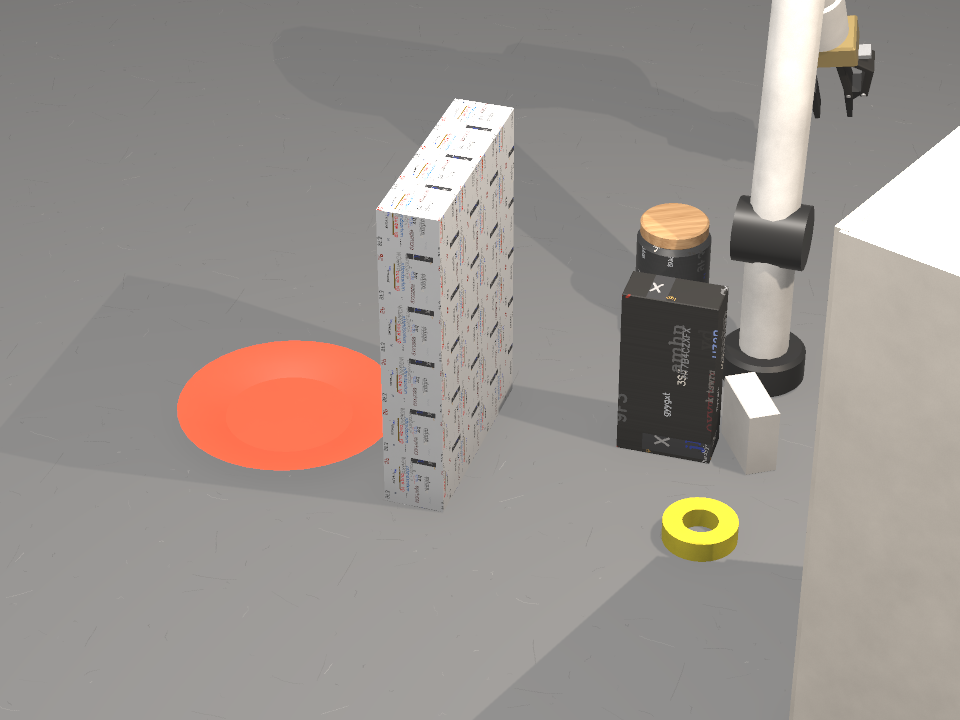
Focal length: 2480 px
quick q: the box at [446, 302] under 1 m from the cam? nope
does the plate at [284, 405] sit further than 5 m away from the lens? nope
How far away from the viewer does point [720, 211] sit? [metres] The photo places point [720, 211] at a depth of 2.63 m.
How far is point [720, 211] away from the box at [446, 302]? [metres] The real-world distance between point [720, 211] and the box at [446, 302] is approximately 0.61 m.
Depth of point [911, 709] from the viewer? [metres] Looking through the camera, point [911, 709] is about 1.85 m away.
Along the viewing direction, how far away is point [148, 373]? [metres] The distance between the lens and point [148, 373] is 2.38 m.
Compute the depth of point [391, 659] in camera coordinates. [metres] The range from the camera to point [391, 659] is 2.04 m.
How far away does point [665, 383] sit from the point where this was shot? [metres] From the viewpoint of this photo, point [665, 383] is 2.23 m away.
